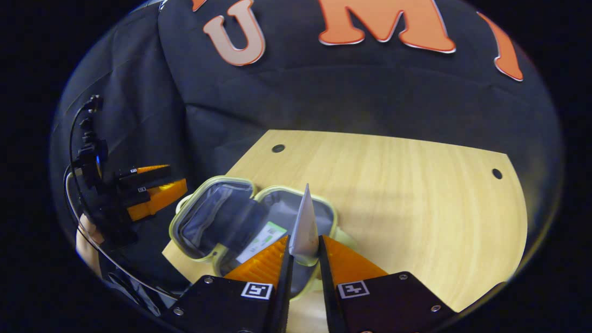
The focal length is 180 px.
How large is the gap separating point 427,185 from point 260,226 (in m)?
0.49

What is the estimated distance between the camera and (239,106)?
70.5cm

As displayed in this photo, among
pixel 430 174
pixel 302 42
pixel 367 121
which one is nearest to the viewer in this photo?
pixel 302 42

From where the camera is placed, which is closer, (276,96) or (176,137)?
(276,96)

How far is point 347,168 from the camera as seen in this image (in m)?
0.54

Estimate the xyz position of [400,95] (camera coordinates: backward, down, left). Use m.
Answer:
(-0.417, -0.242, -0.315)

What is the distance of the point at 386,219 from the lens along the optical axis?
1.232 ft

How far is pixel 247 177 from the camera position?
0.63 metres

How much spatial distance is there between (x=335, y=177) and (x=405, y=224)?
0.26 metres

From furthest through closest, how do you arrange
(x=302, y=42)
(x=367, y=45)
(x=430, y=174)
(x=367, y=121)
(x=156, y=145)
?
(x=156, y=145)
(x=367, y=121)
(x=430, y=174)
(x=302, y=42)
(x=367, y=45)

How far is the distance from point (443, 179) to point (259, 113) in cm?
76.4

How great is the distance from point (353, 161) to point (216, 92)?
65.8cm

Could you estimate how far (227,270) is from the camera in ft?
1.02

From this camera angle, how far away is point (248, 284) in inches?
2.67

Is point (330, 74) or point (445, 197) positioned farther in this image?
point (330, 74)

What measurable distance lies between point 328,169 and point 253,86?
17.99 inches

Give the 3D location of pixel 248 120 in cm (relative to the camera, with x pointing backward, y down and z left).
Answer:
(-77.1, -24.3, 22.5)

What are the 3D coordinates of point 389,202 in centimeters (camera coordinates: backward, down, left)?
(-40.8, 11.1, -24.9)

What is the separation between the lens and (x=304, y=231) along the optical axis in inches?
4.48

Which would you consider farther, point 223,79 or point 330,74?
point 223,79

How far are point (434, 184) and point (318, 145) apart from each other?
448 mm

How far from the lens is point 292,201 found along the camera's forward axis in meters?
0.45

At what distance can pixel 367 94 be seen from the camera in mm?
469
